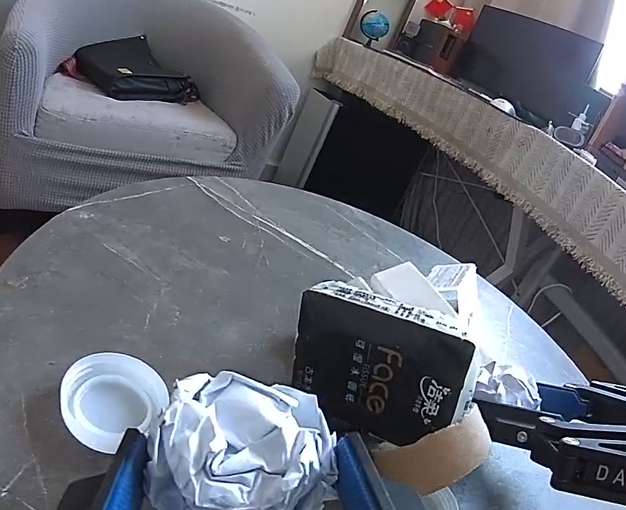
camera-to-point at (224,62) distance (centimeters): 116
the white plastic lid located at (113,402) observed depth (centimeters): 15
farther object (the grey marble table located at (135,281) | the crumpled white paper ball located at (242,472)): grey marble table
farther item, the point at (443,436) vs the point at (258,13): point at (258,13)
measured distance the white plastic lid located at (113,402) to the grey marble table located at (135,281) (centimeters): 8
